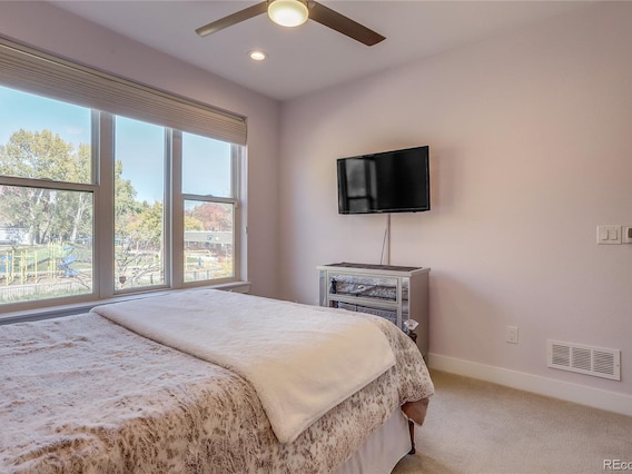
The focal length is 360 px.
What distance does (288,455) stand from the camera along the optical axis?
3.59 ft

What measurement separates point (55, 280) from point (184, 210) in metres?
1.14

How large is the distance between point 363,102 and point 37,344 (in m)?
3.09

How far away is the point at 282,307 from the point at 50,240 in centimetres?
184

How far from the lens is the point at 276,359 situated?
1.20 metres

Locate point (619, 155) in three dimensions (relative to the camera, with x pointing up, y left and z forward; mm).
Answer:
(523, -1939, 2272)

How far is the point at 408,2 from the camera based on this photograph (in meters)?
2.33

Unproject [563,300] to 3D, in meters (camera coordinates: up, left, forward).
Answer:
(-0.45, -1.73, 2.48)

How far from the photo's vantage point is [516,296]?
267cm

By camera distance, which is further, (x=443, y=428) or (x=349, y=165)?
(x=349, y=165)

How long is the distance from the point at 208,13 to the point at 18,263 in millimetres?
2127

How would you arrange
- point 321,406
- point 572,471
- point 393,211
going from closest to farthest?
point 321,406
point 572,471
point 393,211

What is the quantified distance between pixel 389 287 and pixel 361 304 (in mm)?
311

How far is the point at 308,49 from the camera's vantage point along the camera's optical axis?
116 inches

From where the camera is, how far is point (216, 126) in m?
3.52

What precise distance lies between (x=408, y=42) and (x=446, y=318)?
2258mm

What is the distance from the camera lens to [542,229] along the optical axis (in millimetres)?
2547

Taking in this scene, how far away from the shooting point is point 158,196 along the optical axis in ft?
10.5

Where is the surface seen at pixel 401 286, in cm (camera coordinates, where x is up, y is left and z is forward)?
(-39, -67, 282)

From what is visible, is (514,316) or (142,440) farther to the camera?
(514,316)

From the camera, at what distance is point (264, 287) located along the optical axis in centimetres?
401

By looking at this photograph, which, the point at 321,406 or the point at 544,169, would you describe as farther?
the point at 544,169

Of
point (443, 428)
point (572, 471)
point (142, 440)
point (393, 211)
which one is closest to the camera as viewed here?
point (142, 440)
